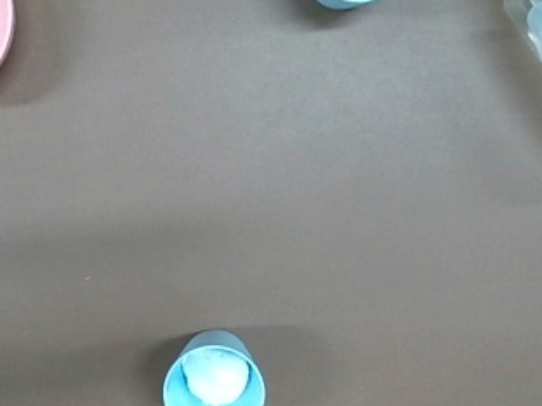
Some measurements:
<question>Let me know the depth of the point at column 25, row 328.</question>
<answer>22.4in.</answer>
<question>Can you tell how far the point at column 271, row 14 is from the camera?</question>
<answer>22.0in.</answer>
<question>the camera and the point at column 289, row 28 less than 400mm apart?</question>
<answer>No.</answer>
